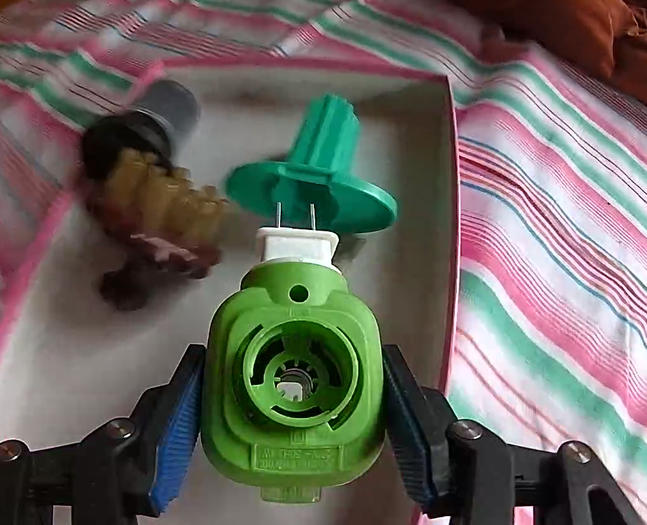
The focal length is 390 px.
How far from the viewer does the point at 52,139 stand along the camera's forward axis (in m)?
0.240

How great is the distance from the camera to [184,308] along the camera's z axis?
0.169 m

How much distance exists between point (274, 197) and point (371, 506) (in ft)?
0.439

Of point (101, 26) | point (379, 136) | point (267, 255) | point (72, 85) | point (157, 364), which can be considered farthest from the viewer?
point (101, 26)

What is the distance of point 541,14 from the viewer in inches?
9.36

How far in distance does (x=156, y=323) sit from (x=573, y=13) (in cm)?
36.6

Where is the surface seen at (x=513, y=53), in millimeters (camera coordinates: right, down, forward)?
(153, -161, 250)

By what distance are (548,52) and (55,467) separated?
385 mm

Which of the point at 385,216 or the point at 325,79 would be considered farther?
the point at 325,79

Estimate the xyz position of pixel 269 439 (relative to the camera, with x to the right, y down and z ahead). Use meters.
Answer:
(-0.013, 0.044, 0.090)

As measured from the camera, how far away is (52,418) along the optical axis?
5.65 inches

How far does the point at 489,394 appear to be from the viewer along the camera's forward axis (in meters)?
0.147

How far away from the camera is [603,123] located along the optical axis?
227mm

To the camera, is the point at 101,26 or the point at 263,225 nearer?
the point at 263,225

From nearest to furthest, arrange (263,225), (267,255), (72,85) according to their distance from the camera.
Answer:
1. (267,255)
2. (263,225)
3. (72,85)

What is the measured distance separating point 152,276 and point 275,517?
0.120 m

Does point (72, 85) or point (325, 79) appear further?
point (72, 85)

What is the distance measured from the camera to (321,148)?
0.165 meters

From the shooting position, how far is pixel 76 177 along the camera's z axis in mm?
175

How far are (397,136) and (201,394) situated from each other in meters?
0.172

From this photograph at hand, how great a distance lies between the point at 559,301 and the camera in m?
0.169

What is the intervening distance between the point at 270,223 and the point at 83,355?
0.373 feet

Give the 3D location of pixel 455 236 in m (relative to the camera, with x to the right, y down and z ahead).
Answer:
(0.052, -0.010, 0.149)
